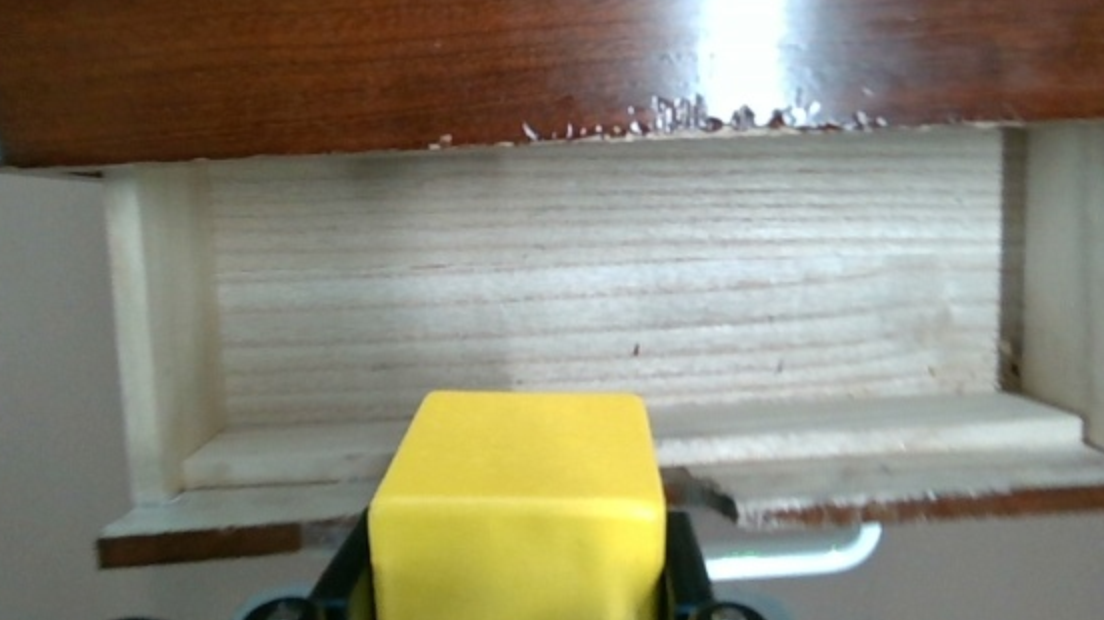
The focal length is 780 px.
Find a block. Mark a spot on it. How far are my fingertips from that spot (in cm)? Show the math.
Where the fingertips would meet: at (531, 552), depth ≈ 16.4 cm
Block: at (519, 557), depth ≈ 13.0 cm
Ahead = object depth - fingertip depth = 13.0 - 16.4 = -3.4 cm
Right of the fingertips ≈ 0.0 cm
Down from the fingertips ≈ -1.1 cm
Total distance = √(ahead² + right² + down²) = √((-3.4)² + 0.0² + (-1.1)²) = 3.6 cm
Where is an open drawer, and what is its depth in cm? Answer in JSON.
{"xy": [601, 319], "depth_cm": 28.6}
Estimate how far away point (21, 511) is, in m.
0.347
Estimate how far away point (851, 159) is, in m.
0.287
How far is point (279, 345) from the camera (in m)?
0.279
